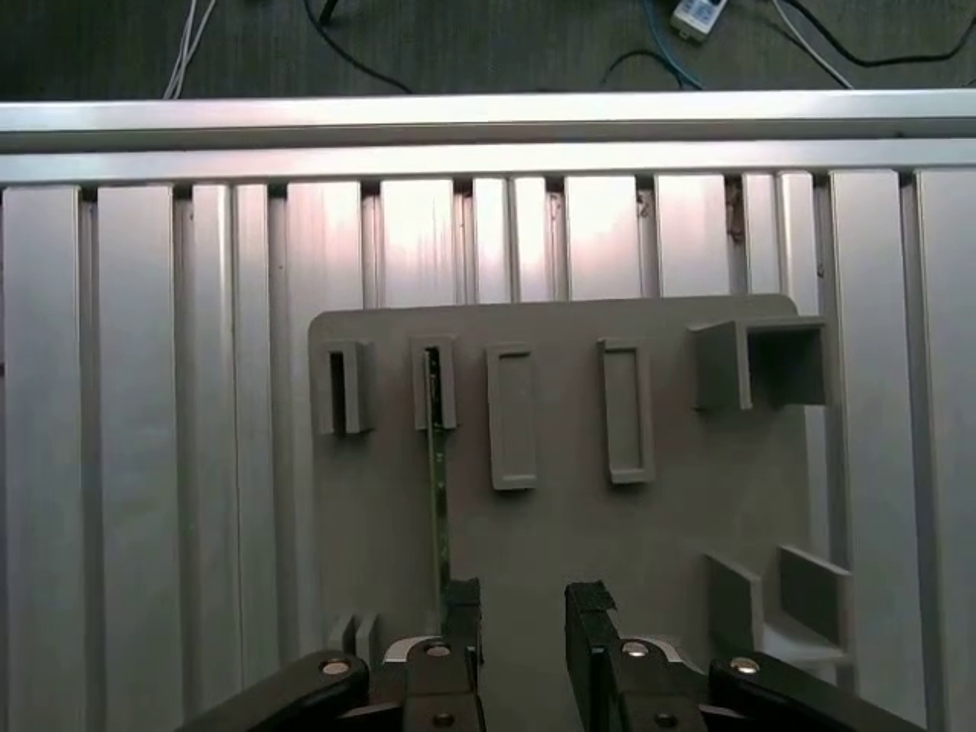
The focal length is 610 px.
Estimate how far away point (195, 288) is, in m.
0.257
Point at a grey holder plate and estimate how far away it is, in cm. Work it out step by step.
Position in the image: (577, 484)
Opposite edges: (321, 525), (806, 507)
Apparent span = √((806 - 321)² + (525 - 507)²) = 485 px
Actual span ≈ 20.4 cm
Distance from the camera = focal length × actual span / apparent span = 610 × 20.4 / 485 = 25.7 cm
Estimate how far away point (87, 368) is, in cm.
25.6
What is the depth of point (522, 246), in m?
0.262
